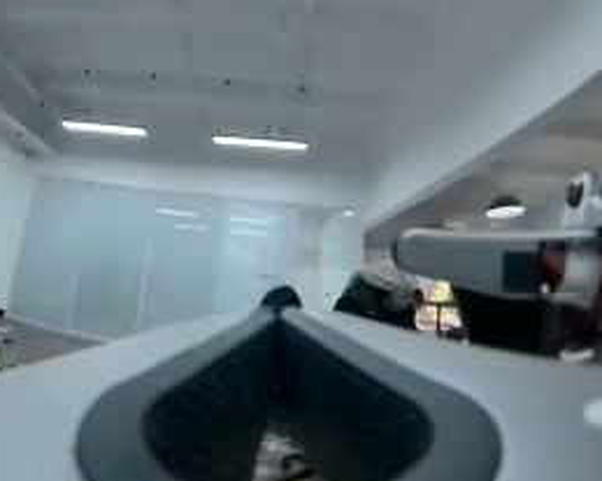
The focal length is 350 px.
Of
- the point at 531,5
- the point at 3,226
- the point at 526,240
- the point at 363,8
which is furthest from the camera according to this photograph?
the point at 3,226

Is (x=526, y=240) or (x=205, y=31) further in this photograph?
(x=205, y=31)

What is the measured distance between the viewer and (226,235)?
14.879 ft

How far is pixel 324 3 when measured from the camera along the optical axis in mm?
2643

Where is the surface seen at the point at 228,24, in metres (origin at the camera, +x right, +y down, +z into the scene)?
(-0.675, -2.060, 2.874)

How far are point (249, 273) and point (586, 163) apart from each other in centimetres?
599.8

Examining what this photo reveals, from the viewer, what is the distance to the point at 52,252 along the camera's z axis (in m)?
3.97

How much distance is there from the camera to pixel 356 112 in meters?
4.45

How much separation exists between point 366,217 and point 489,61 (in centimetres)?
307.6

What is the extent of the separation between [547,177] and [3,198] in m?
8.58

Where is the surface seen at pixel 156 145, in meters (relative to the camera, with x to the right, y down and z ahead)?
(-2.030, -1.283, 4.530)

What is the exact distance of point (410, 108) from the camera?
3877mm

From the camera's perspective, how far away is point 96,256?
13.438 ft

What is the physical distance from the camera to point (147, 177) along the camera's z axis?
4.42 metres

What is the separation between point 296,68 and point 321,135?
1.55 m

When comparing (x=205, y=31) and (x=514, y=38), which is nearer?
(x=514, y=38)

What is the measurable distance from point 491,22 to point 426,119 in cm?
136.2

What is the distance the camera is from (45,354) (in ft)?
10.07

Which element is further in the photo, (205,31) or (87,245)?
(87,245)

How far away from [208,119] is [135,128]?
4.391ft

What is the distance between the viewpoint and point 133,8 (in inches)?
100.71

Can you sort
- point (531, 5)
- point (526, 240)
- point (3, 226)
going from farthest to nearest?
point (3, 226) → point (531, 5) → point (526, 240)

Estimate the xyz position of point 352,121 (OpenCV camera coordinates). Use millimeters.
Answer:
(738, -1616, 4666)
